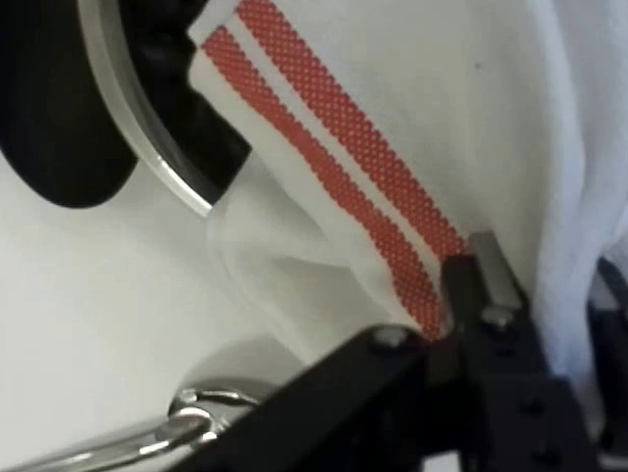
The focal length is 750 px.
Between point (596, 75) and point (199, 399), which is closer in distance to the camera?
point (596, 75)

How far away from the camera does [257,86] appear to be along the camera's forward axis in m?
0.189

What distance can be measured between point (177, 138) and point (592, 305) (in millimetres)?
176

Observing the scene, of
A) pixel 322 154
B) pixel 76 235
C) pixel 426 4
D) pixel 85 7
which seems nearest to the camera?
pixel 426 4

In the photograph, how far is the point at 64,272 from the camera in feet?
1.309

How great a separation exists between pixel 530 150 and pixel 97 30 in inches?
6.37

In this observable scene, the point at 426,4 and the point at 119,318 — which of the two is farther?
the point at 119,318

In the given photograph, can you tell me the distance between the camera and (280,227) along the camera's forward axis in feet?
0.710

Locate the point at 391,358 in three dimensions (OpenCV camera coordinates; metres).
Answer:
(0.012, 0.019, 0.115)

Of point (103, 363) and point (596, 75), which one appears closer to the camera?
point (596, 75)

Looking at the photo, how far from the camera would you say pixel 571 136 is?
141 millimetres

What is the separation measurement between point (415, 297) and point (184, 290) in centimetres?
23.0

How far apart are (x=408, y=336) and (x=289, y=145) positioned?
0.084 m

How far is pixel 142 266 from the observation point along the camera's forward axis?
1.282ft

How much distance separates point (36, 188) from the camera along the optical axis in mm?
326

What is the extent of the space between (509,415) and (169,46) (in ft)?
0.684

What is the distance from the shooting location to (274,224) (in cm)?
21.7

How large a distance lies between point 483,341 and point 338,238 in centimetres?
7.8

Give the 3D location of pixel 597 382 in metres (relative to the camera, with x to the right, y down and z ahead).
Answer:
(0.050, 0.026, 0.130)

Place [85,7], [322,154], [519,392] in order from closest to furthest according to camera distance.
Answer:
[519,392] < [322,154] < [85,7]

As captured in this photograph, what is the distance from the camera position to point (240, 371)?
41.8 cm

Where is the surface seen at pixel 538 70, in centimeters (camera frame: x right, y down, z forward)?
(4.4, -3.2, 14.3)

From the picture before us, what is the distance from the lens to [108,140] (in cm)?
31.8
